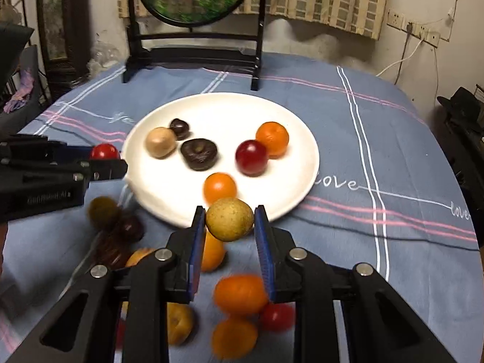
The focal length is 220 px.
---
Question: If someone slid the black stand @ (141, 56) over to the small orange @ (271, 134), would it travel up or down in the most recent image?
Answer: down

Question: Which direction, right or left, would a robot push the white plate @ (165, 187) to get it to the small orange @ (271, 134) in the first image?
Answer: right

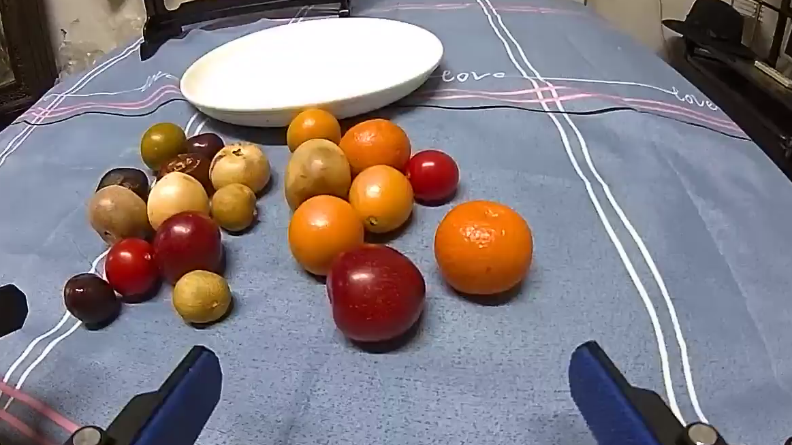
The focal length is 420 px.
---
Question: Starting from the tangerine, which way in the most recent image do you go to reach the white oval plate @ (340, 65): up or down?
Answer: up

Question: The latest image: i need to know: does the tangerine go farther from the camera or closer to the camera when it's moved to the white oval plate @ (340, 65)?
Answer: farther

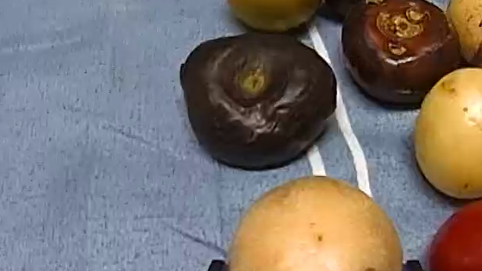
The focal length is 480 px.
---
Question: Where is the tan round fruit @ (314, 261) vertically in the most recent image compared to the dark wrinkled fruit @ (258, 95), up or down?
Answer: down

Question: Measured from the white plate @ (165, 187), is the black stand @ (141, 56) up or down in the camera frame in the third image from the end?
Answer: up

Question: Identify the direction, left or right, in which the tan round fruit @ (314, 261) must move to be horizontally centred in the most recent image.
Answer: left

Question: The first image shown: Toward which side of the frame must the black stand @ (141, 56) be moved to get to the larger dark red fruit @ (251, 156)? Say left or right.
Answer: right

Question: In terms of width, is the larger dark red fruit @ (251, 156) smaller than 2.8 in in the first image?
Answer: yes

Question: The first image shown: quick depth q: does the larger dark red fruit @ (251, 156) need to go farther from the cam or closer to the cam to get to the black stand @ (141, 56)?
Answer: farther

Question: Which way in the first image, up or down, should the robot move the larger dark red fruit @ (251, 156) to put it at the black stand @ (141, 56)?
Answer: up

